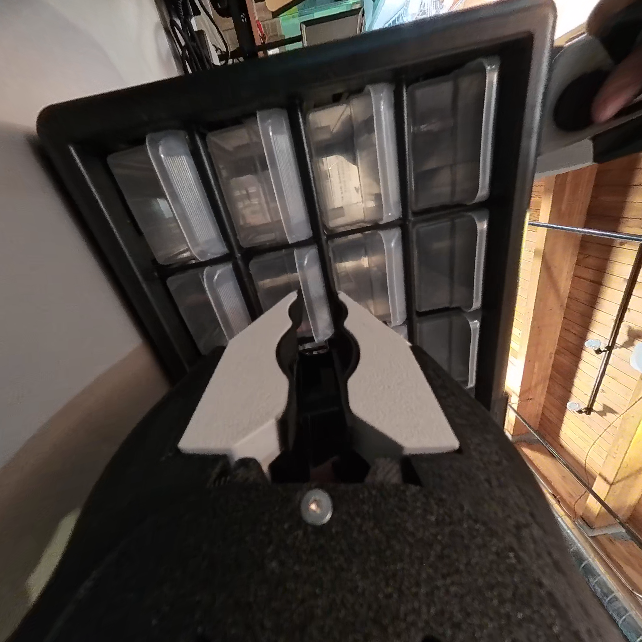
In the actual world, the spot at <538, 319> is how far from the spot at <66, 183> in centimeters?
About 410.3 centimetres

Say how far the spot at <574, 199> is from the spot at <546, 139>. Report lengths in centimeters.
About 356.2 centimetres

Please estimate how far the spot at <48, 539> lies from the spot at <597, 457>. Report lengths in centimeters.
About 471.1 centimetres

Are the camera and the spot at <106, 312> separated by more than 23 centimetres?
No

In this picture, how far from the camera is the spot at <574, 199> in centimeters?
About 262.2 centimetres

